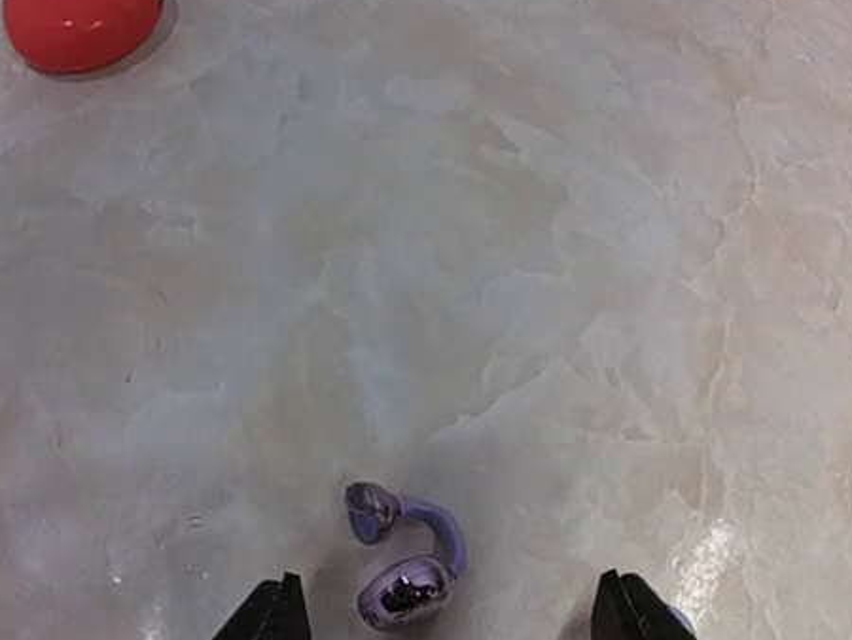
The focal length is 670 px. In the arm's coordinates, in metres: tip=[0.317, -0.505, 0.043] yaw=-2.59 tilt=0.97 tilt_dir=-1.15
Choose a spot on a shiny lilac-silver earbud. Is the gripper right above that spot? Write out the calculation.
Shiny lilac-silver earbud: pixel (408, 593)
Going straight down, the gripper lands at: (428, 610)
Error right in the image ≈ -0.004 m
Error up in the image ≈ 0.003 m
Image right, in the arm's axes = (cos(yaw), sin(yaw)) = (cos(-2.59), sin(-2.59)) = (-0.852, -0.524)
Image up, in the arm's axes = (-sin(yaw), cos(yaw)) = (0.524, -0.852)
Move = error right × image right + error up × image up = -0.004 × (-0.852, -0.524) + 0.003 × (0.524, -0.852) = (0.005, 0.000) m
Target = tip + move = (0.317, -0.505) + (0.005, 0.000) = (0.322, -0.505) m
Distance to move = √(0.005² + 0.000²) = 0.005 m
Lined up (within 0.02 m)? 0.005 < 0.02, so yes
